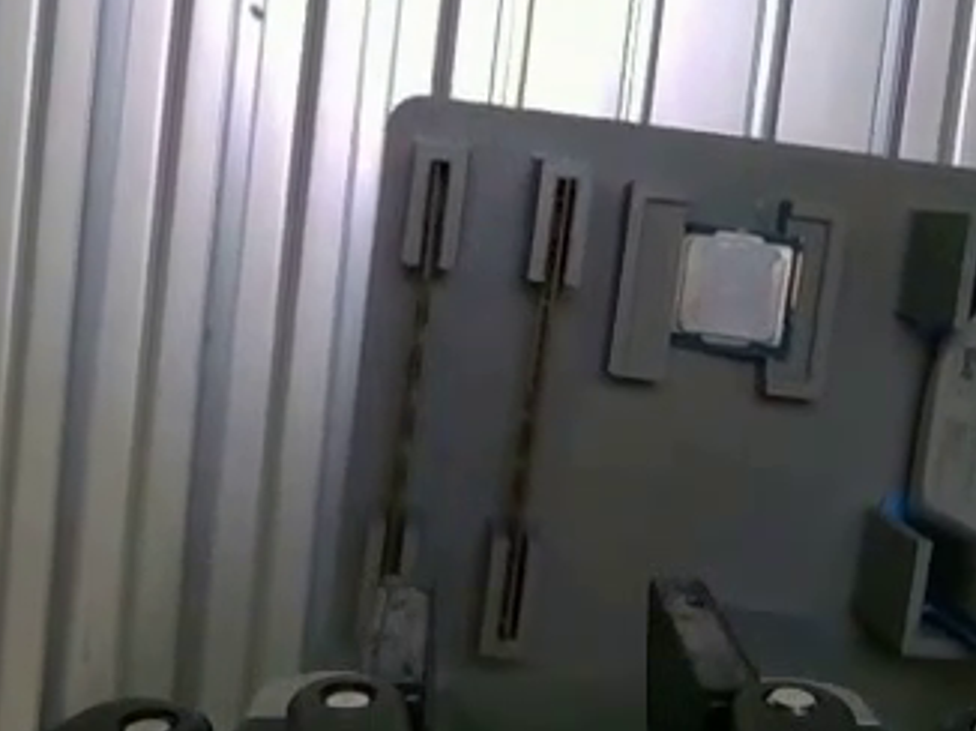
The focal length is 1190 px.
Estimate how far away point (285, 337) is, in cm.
36.4
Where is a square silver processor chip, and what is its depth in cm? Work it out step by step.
Position in the image: (737, 277)
Edge pixels: (730, 341), (743, 231)
Size in the image = √((743 − 730)² + (341 − 231)²) = 111 px
Physical size ≈ 3.3 cm
Depth = focal length × physical size ÷ size in the image = 1190 × 3.3 ÷ 111 = 35.4 cm
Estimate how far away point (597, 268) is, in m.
0.353
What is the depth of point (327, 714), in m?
0.113
